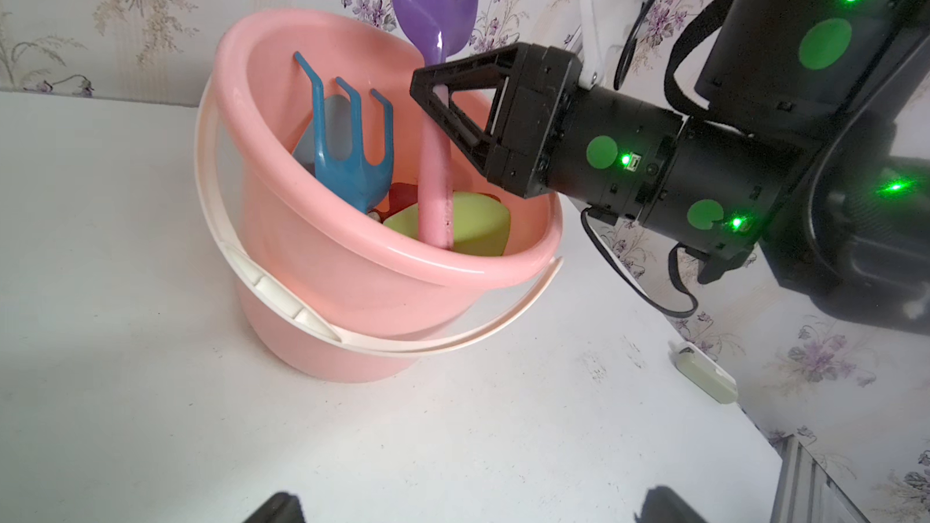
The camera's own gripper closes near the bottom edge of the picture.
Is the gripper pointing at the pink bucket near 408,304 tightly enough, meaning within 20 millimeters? No.
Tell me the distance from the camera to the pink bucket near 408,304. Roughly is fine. 209 millimeters.
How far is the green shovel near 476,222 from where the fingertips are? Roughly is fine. 228 millimeters.
